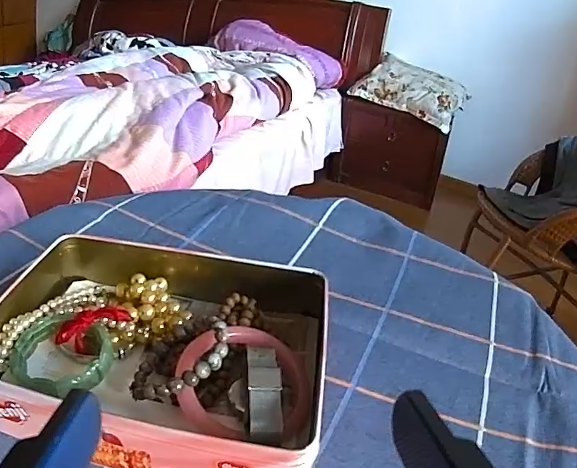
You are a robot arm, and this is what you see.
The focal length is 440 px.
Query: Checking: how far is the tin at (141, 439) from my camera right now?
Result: Close to 16.9 cm.
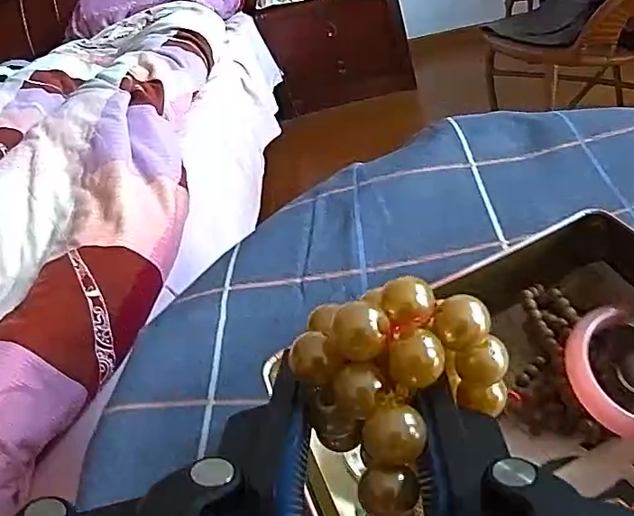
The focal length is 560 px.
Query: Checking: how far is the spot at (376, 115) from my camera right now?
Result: Close to 194.1 cm.
